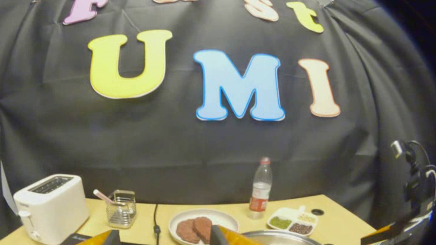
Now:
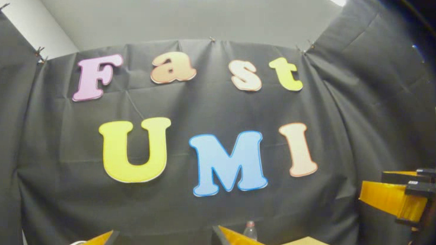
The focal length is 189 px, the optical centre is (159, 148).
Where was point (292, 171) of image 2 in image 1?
[313, 109]
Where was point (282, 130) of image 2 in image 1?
[302, 62]
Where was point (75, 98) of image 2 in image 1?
[66, 21]
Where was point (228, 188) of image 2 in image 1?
[239, 114]
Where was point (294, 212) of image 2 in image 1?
[312, 159]
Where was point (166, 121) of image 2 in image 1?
[167, 34]
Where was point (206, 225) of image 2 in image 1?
[210, 160]
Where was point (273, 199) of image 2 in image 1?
[290, 137]
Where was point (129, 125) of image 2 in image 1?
[122, 38]
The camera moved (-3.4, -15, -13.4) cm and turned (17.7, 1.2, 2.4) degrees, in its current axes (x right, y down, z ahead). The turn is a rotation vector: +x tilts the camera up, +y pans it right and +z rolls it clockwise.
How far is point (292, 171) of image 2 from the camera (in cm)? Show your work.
Match in image 1: (313, 109)
Lens distortion: too large to triangulate
Depth by eye ≈ 76.0 cm
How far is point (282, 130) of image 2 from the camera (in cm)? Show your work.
Match in image 1: (302, 62)
Lens distortion: too large to triangulate
Depth by eye ≈ 82.5 cm
